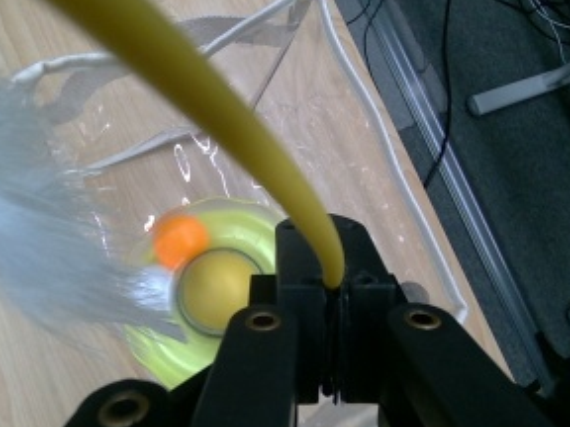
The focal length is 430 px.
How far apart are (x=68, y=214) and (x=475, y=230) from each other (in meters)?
1.277

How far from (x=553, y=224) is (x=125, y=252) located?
5.026ft

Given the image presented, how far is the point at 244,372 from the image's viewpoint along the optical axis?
2.35 inches

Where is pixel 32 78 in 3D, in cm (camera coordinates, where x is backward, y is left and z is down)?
(-40.2, 23.7, -12.8)

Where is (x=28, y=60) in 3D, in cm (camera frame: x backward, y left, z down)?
(-40.4, 24.2, -14.5)

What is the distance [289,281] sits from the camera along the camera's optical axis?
83 millimetres

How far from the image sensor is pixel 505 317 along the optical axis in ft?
4.449

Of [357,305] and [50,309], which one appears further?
[50,309]

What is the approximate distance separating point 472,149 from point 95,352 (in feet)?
4.468

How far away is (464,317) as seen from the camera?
1.671ft

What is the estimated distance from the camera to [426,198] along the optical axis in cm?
52.4

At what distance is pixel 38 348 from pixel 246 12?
15.84 inches

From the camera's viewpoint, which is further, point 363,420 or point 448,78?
point 448,78

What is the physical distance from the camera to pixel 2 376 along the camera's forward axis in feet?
1.153

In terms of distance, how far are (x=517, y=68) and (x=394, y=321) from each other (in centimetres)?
180.2

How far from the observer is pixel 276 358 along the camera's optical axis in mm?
63

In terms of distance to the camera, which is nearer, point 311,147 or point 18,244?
point 18,244

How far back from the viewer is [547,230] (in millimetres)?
1474

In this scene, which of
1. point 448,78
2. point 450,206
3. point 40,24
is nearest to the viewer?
point 40,24

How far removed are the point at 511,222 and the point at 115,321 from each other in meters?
1.387

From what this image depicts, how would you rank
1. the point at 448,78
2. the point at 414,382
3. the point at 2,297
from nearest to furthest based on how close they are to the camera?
the point at 414,382, the point at 2,297, the point at 448,78

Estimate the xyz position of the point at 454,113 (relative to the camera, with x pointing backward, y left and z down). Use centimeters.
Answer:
(-143.8, -56.4, -33.3)

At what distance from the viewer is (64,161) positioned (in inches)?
15.67
